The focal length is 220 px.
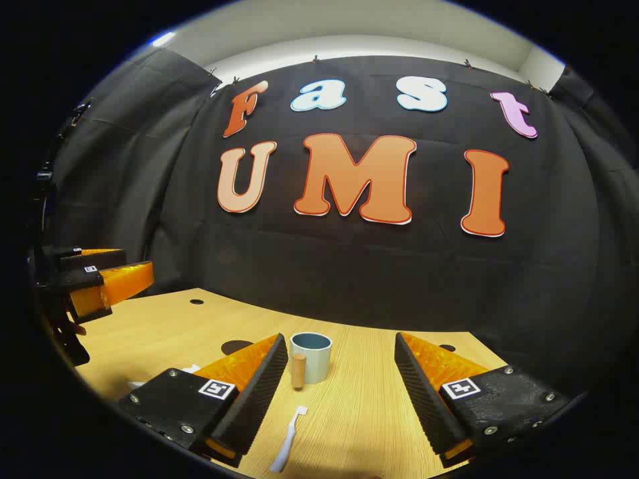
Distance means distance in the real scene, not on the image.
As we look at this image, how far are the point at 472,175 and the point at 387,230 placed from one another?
0.340m

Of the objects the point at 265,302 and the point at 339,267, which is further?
the point at 265,302

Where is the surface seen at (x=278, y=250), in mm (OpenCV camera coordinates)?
(-137, 41, 699)

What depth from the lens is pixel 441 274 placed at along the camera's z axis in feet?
1.790

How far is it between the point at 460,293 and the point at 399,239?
0.921 ft

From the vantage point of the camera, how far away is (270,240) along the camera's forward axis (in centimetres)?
70.5

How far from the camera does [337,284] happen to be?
0.647 m

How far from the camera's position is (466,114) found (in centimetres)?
47.8

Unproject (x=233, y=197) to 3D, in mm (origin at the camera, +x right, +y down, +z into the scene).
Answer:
(-329, -182, 747)

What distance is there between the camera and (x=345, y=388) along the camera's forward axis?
0.964 feet

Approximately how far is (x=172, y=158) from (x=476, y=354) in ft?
4.419

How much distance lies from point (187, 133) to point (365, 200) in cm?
88.2

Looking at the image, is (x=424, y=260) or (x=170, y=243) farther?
(x=170, y=243)

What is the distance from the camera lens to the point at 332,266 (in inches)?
25.46

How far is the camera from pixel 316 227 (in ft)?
2.136

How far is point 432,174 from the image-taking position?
1.745 feet

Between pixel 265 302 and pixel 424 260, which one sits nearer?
pixel 424 260

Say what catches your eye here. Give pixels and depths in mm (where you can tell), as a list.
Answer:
- light wooden desktop (370, 412)
- wooden handle (297, 372): 281 mm
- white plastic toothbrush (287, 440)
